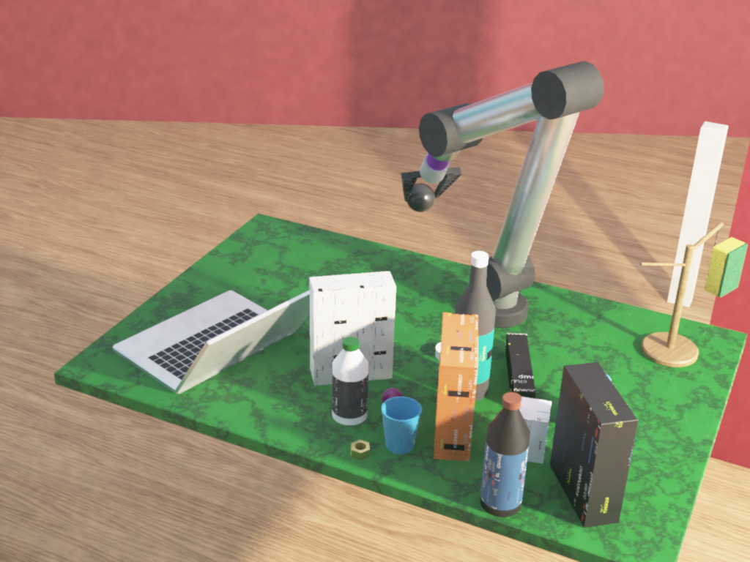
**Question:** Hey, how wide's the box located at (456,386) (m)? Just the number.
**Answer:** 0.06

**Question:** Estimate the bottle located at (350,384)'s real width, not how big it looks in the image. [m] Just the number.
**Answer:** 0.06

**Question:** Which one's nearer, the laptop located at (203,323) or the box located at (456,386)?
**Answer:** box

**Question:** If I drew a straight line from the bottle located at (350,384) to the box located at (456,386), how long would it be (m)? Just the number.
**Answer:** 0.22

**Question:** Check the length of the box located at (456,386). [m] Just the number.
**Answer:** 0.26

